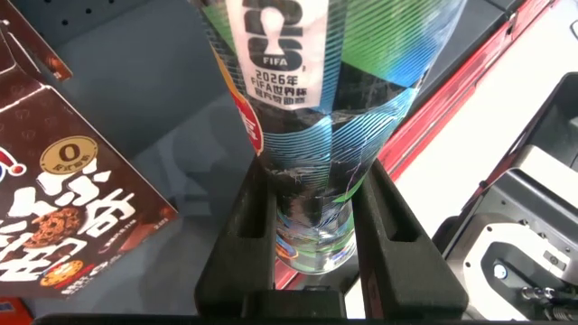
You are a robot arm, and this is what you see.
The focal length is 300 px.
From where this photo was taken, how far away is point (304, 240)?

4.6 inches

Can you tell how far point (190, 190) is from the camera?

9.3 inches

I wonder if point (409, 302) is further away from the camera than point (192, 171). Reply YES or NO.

NO

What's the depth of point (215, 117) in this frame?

10.5 inches

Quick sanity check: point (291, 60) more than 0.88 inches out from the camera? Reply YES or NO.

YES

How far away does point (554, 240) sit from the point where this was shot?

15.1 inches

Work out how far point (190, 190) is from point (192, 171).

0.6 inches

